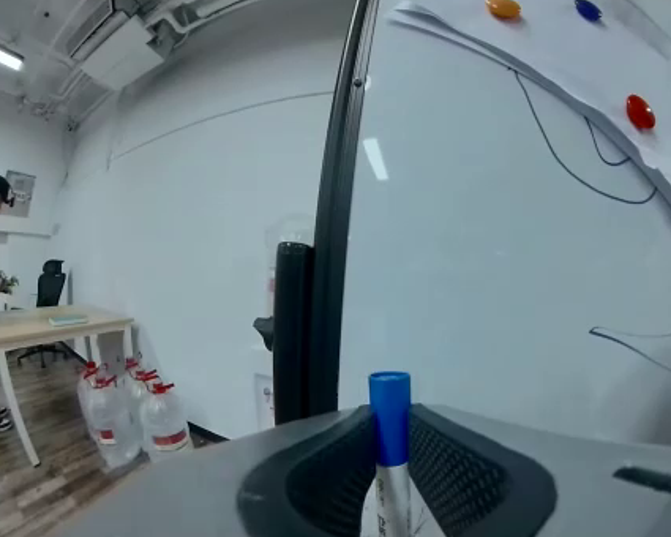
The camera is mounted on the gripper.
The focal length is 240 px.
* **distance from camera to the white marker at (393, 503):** 8.5 cm.
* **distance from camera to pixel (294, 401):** 13.7 cm.
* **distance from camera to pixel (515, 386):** 10.3 cm.
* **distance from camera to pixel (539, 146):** 10.5 cm.
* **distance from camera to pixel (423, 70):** 13.1 cm.
